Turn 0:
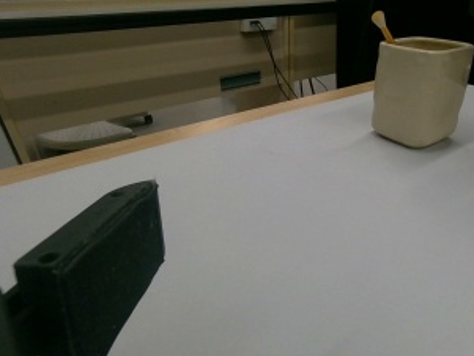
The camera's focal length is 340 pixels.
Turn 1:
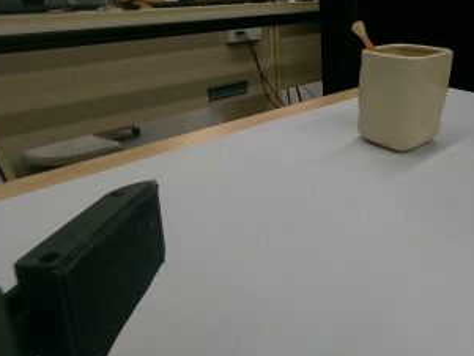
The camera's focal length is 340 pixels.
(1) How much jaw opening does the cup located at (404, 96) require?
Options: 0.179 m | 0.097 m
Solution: 0.097 m
